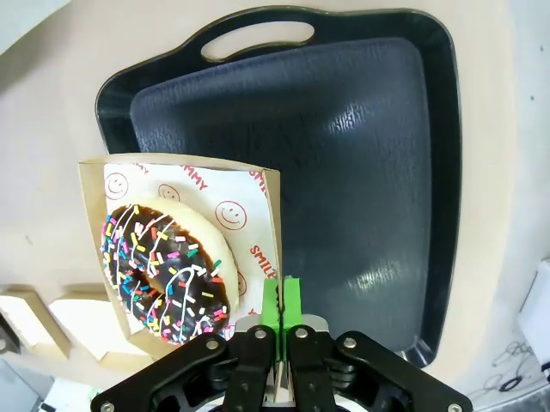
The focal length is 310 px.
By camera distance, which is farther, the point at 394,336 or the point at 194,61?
the point at 394,336

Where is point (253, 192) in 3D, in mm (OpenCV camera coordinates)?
(-11, -9, 141)

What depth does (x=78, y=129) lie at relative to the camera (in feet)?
0.821

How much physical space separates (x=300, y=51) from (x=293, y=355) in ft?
0.675

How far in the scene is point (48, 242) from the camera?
320 mm

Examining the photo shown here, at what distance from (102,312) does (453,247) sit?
403 millimetres

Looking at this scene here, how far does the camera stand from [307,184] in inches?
10.17

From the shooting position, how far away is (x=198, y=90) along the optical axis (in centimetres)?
23.0

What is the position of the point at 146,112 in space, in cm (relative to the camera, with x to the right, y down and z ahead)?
(-11.3, -8.5, 24.0)

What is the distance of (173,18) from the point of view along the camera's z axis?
0.203 meters

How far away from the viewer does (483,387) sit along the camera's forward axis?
187.0cm

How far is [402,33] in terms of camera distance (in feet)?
0.641

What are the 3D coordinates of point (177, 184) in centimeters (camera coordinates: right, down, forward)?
(-4.9, -1.4, 14.4)

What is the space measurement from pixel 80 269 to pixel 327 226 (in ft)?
1.002

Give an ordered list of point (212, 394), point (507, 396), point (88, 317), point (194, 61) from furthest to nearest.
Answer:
point (507, 396)
point (88, 317)
point (194, 61)
point (212, 394)

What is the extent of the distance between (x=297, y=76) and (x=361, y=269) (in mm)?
185

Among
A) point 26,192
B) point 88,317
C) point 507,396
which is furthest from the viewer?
point 507,396

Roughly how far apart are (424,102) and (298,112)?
0.337ft

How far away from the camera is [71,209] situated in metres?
0.293

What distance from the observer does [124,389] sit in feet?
0.235

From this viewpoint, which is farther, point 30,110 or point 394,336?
point 394,336

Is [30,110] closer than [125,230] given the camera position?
No

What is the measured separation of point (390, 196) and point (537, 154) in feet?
4.340
